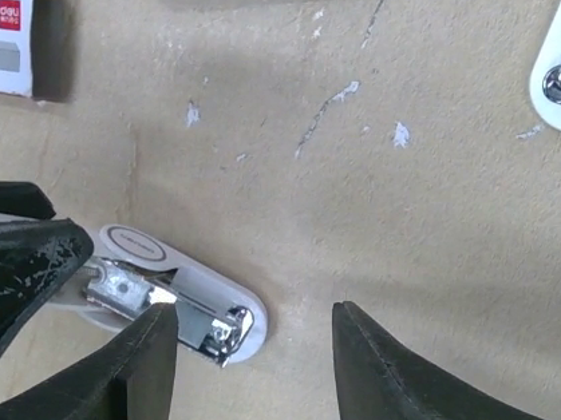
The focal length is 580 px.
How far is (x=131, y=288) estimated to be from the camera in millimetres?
182

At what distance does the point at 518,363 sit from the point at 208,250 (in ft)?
0.36

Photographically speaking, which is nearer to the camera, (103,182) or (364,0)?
(364,0)

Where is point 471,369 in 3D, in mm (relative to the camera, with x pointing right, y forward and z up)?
(62, 187, -52)

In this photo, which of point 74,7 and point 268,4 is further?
point 74,7

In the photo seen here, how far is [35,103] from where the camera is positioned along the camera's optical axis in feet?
0.73

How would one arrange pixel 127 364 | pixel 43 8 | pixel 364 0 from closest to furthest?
1. pixel 127 364
2. pixel 364 0
3. pixel 43 8

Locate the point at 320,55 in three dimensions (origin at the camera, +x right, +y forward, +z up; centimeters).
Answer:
(1.2, 18.8, 4.8)

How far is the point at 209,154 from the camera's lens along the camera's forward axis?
204 mm

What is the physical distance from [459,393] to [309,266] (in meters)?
0.11

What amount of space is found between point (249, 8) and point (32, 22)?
75 millimetres

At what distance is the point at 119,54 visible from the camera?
8.23 inches

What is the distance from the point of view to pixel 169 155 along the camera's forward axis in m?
0.21

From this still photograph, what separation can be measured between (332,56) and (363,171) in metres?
0.04

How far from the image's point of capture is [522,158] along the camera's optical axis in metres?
0.17

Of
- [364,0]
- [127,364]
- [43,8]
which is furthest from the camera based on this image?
[43,8]

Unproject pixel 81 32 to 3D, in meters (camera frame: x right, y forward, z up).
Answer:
(-0.072, 0.213, 0.064)

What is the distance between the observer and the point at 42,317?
0.24 metres

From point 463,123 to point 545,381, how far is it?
84 mm

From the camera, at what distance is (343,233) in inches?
7.62

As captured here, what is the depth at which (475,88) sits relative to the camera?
17.5 centimetres
